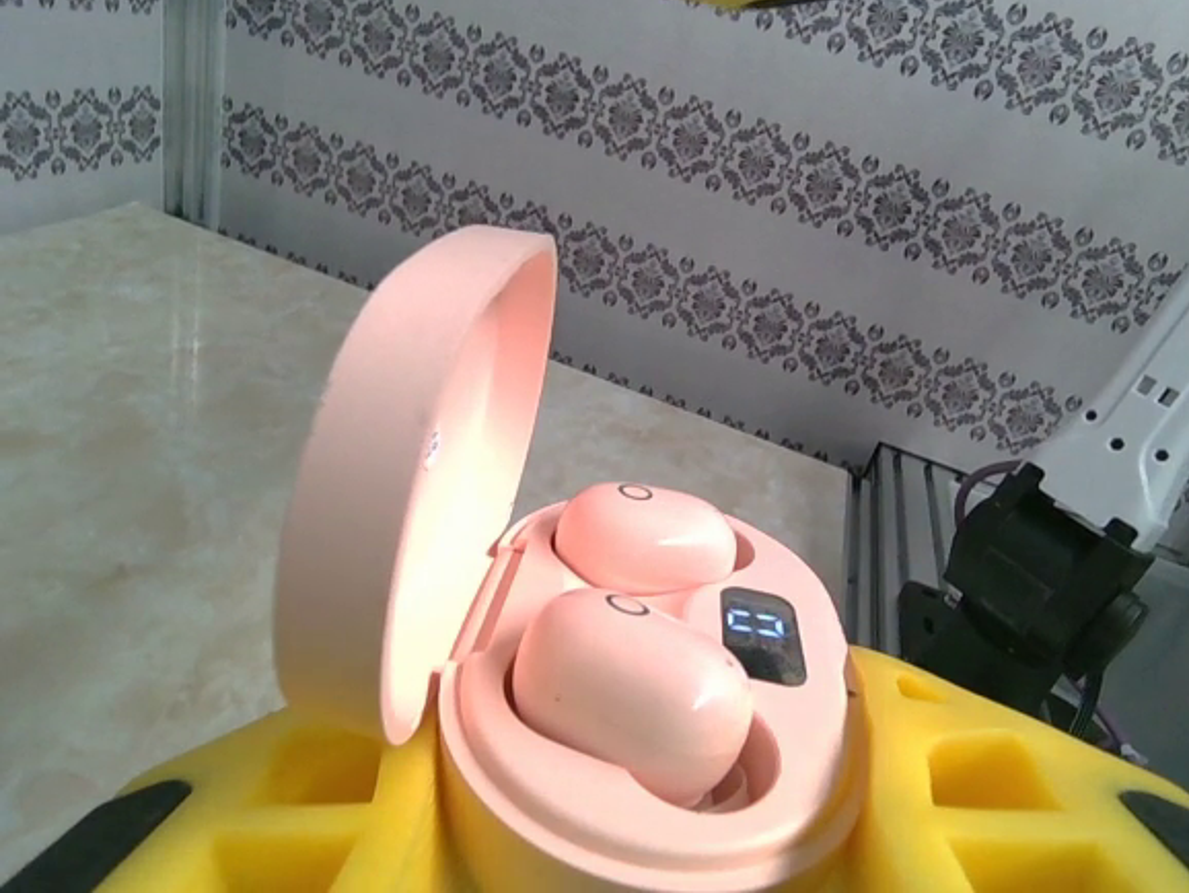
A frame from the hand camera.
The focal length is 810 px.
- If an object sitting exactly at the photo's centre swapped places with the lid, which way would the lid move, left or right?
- right
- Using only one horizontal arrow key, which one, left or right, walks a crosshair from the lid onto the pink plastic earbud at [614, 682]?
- right
